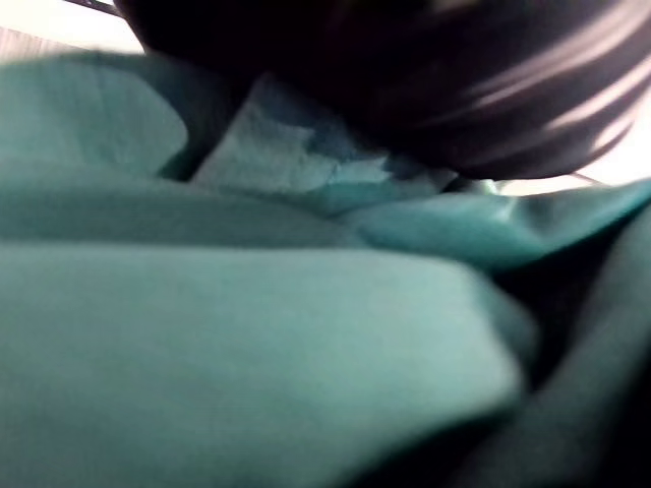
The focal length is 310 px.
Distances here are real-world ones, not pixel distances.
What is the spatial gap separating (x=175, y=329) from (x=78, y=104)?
0.063m

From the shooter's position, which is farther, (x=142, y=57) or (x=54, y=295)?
(x=142, y=57)

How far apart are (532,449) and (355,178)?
55 millimetres

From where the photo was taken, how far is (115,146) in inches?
2.51

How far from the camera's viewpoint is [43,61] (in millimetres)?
63

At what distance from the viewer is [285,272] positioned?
35 mm

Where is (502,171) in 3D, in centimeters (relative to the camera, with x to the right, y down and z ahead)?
(4.0, -2.0, 7.3)

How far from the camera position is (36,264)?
3.0cm

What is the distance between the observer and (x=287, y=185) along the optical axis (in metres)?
0.064

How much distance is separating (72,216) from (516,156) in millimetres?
80

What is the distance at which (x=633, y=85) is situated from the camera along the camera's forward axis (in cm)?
10.7

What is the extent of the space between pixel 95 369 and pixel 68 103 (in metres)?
0.063

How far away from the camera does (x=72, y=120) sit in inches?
2.45

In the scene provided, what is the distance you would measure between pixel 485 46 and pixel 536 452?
0.084 meters

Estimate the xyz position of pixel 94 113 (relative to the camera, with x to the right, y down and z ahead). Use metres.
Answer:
(-0.050, -0.029, 0.064)

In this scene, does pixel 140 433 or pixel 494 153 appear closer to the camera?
pixel 140 433

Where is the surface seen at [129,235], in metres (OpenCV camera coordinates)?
(-0.024, -0.002, 0.036)

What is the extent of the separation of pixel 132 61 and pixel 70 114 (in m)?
0.018

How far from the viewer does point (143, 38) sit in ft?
0.263

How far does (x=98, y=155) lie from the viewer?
63 mm
